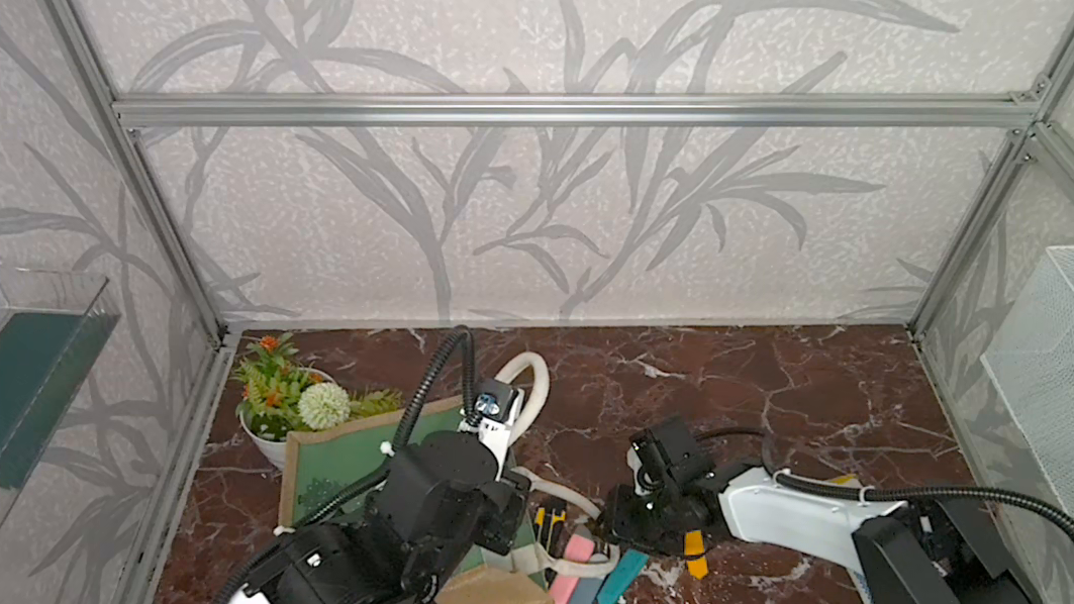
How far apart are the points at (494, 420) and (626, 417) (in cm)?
56.2
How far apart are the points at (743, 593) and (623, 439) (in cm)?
27.3
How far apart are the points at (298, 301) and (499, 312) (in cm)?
33.5
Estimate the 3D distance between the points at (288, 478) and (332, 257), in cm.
45.3
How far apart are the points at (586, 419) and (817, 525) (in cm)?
54.0
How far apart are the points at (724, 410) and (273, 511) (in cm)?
66.7
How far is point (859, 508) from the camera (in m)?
0.57
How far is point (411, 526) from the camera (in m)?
0.48
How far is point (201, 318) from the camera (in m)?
1.22
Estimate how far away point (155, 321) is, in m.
1.11
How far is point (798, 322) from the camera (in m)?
1.25
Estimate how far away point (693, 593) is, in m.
0.94
